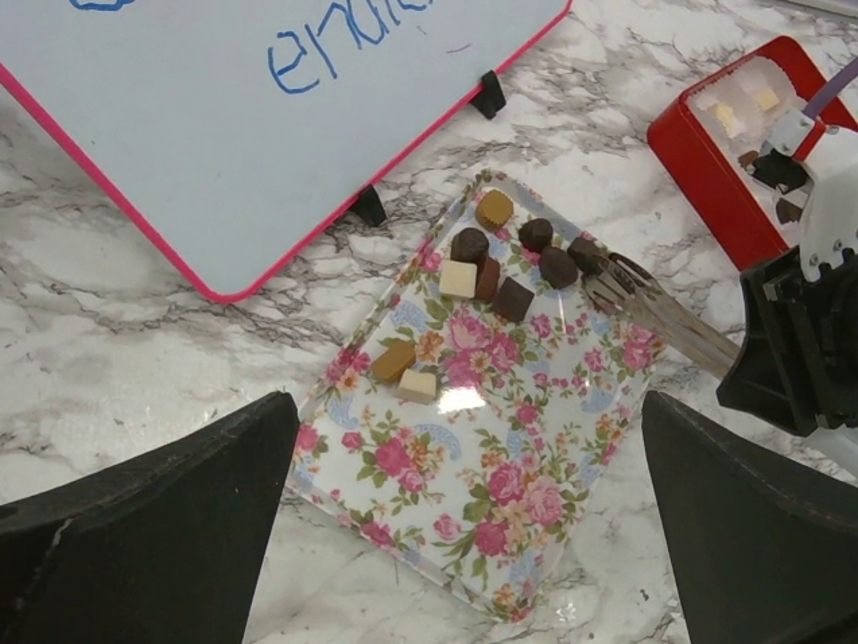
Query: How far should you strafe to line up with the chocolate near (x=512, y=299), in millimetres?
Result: 22 to the right
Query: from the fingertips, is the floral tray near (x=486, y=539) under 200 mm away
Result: No
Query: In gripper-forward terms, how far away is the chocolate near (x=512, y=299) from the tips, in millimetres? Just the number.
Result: 226
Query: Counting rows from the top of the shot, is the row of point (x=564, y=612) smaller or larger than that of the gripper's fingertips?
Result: Larger
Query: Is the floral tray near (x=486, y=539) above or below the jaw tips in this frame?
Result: Below
